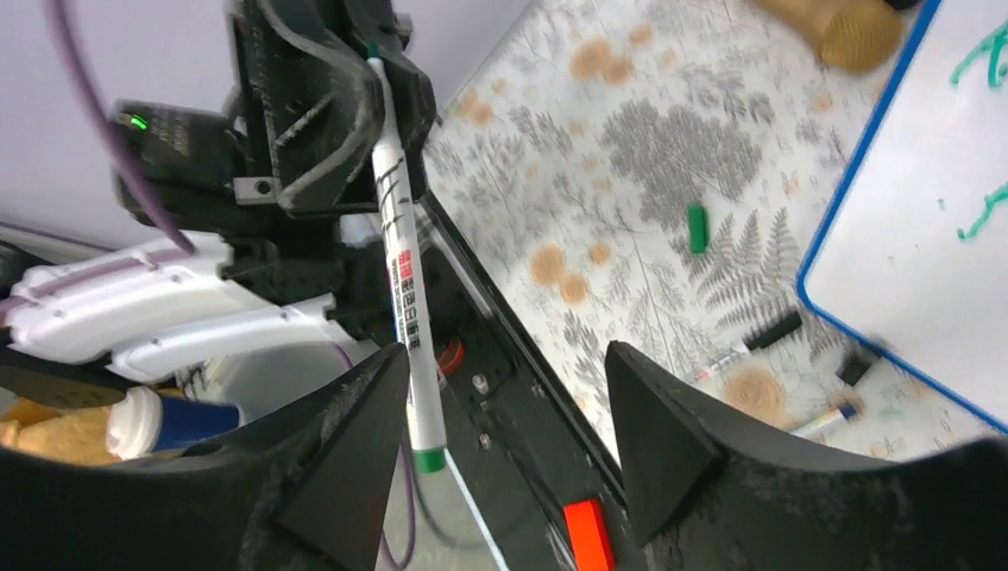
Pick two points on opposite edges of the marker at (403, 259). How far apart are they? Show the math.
True size ≈ 13.7 cm
Edge pixels: (375, 46), (432, 472)
Apparent size = √((432 − 375)² + (472 − 46)²) = 430 px
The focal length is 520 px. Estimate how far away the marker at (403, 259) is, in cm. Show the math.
Depth = focal length × true size ÷ apparent size = 520 × 13.7 ÷ 430 = 16.6 cm
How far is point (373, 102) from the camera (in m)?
0.149
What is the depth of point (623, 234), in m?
0.455
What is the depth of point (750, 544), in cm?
6.1
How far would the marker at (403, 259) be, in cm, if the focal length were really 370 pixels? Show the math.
Depth = focal length × true size ÷ apparent size = 370 × 13.7 ÷ 430 = 11.8 cm
